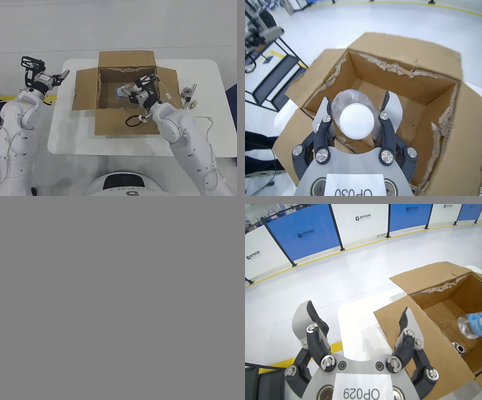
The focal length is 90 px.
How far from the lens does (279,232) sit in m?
1.805

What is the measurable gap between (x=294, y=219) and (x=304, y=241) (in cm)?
45.4

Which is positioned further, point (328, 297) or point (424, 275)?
point (328, 297)

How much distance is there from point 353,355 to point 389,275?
1512mm

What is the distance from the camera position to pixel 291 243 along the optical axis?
2.045 m

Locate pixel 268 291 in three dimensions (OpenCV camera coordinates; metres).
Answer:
(-2.011, -0.268, 1.816)

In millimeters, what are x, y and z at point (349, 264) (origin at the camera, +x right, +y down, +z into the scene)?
(-236, -877, 1974)

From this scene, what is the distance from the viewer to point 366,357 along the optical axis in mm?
325

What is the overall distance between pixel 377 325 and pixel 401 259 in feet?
6.318

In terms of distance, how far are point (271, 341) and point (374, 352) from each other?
1517 mm

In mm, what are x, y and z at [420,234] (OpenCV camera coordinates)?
(1806, -2078, 2465)

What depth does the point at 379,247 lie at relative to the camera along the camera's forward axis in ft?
7.435

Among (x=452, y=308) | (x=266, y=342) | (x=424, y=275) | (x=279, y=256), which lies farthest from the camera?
(x=279, y=256)

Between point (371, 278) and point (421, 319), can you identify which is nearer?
point (421, 319)

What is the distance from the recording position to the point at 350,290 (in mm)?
1476

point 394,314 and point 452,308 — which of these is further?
point 452,308

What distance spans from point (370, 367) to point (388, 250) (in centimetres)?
254.8

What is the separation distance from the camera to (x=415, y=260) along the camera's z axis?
1.716 m

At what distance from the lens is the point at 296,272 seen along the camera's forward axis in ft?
7.031

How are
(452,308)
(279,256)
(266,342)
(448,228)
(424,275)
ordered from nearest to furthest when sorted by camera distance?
(424,275), (452,308), (266,342), (279,256), (448,228)

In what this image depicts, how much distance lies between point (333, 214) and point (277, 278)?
2.046m

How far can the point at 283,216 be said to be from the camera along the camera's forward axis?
1.642 meters

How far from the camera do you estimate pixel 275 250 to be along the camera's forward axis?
6.653 ft
